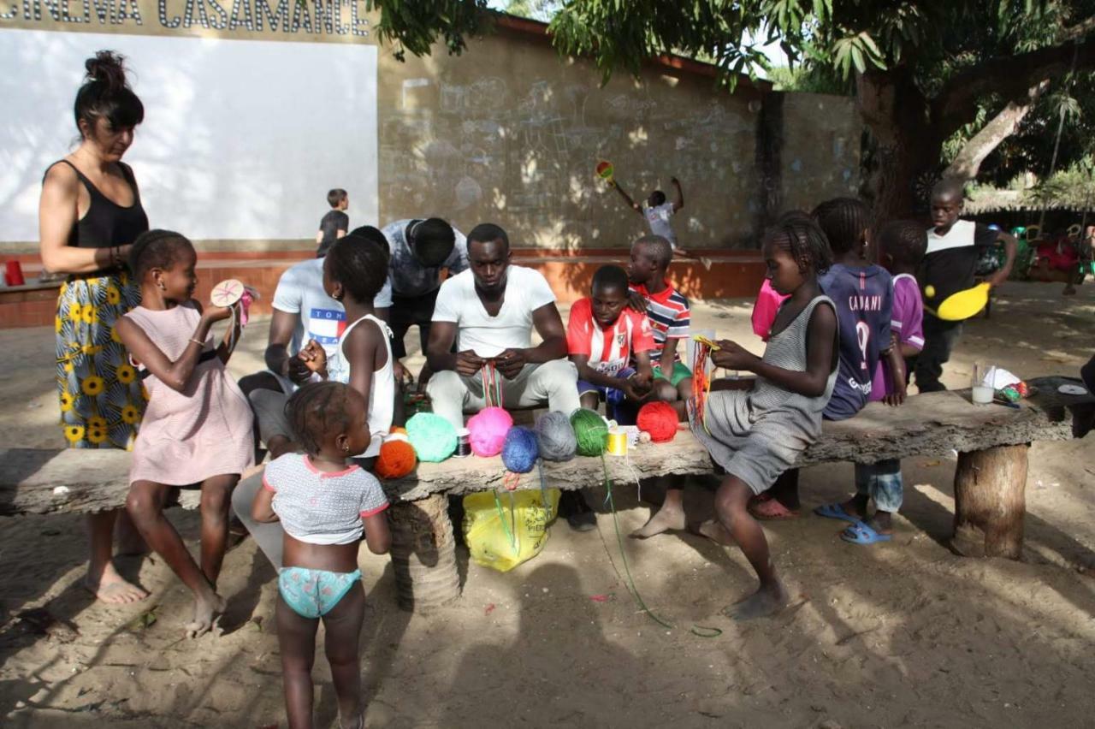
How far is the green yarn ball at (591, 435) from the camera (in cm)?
347.1
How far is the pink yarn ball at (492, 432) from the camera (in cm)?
345.1
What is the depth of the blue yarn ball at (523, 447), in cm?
332.6
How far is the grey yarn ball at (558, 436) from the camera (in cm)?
339.8
